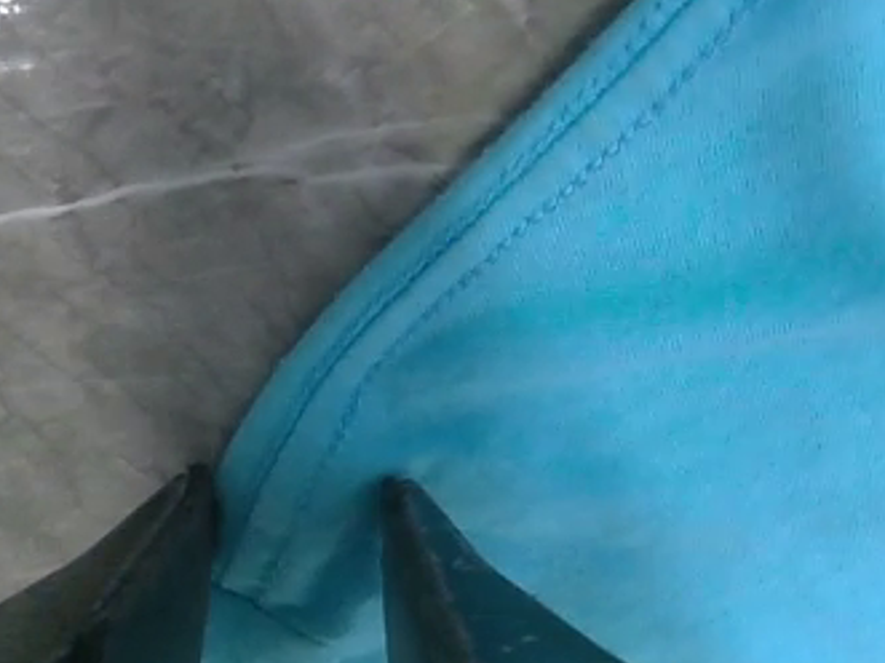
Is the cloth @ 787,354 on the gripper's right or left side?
Hmm, right.
